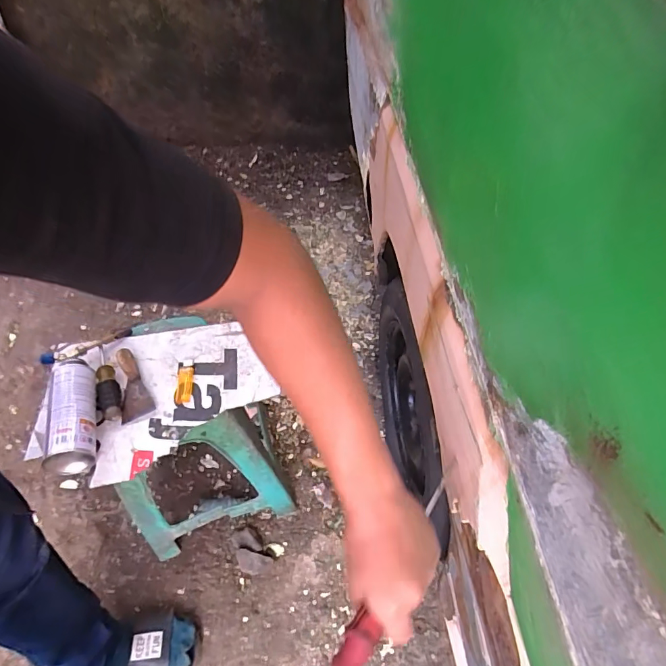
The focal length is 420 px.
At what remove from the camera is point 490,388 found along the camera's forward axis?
0.36 m

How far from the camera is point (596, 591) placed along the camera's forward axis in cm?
24.0

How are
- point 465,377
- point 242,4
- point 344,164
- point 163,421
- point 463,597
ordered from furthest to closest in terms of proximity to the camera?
point 344,164 > point 242,4 > point 163,421 > point 463,597 > point 465,377

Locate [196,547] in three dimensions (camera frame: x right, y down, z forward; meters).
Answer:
(-0.316, 0.496, 0.983)

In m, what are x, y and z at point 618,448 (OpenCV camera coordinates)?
(0.138, 0.056, 0.206)

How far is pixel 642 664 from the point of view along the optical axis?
20.8 centimetres

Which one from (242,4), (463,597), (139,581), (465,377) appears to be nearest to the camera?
(465,377)

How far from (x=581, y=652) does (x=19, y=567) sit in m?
0.66

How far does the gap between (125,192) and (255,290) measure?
0.365 ft

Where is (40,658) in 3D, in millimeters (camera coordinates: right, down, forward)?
(-482, 537, 702)

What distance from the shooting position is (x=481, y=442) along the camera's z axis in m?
0.39

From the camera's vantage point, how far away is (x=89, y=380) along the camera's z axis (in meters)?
0.68

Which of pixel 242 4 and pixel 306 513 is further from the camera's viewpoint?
pixel 242 4

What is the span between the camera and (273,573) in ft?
3.10

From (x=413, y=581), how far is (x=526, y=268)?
346mm

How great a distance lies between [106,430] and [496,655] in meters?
0.59

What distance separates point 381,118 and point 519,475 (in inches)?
22.40

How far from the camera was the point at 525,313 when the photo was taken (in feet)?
1.67

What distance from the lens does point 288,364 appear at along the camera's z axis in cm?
32.4

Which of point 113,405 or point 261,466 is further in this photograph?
point 261,466

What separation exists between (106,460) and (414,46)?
693 mm

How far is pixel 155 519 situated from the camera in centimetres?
84.1

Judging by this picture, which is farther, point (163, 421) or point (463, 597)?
point (163, 421)
